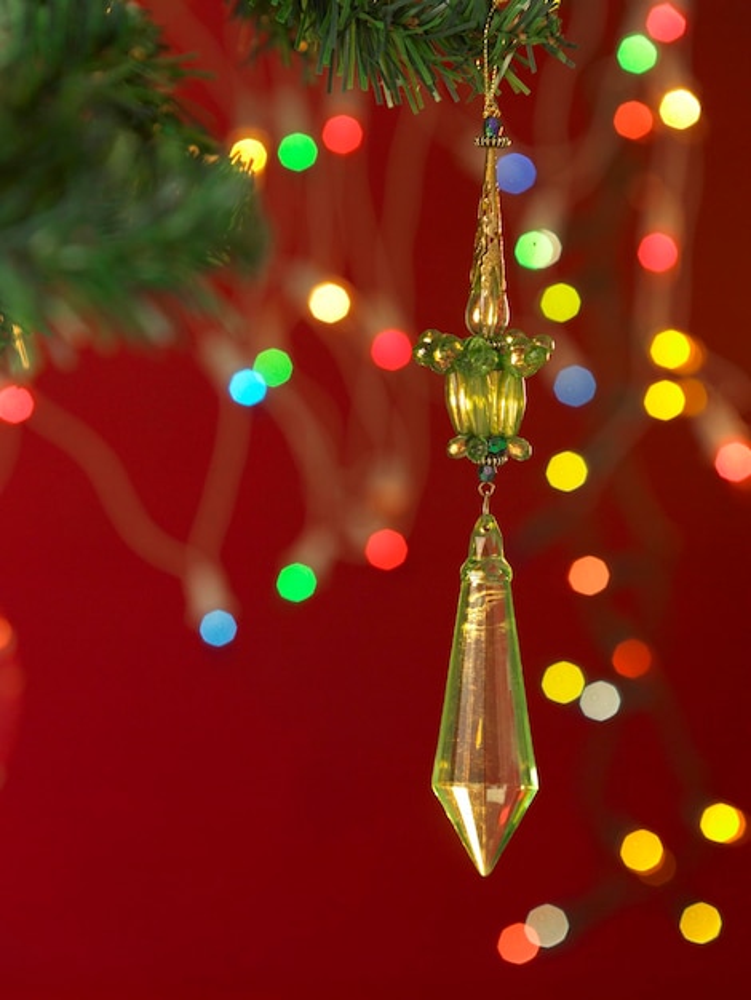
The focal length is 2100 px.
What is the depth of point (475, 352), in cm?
45.7
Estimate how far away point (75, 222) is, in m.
0.306
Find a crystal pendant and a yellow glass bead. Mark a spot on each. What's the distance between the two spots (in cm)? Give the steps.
Crystal pendant: at (484, 708), depth: about 44.5 cm
Yellow glass bead: at (486, 403), depth: about 45.0 cm
Gap across the image: about 6.5 cm
Depth gap = 45.0 - 44.5 = 0.5 cm
Total distance = sqrt(gap across the image^2 + depth gap^2) = sqrt(6.5^2 + 0.5^2) = 6.5 cm
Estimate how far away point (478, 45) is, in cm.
44.7
